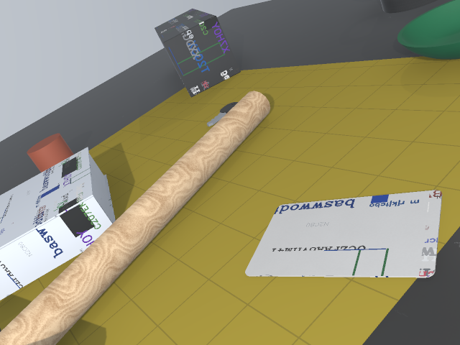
the cylinder at x=49, y=152 depth estimate: 48.9 cm
the card at x=352, y=238 distance to camera: 20.4 cm
point x=193, y=187 observed depth: 29.9 cm
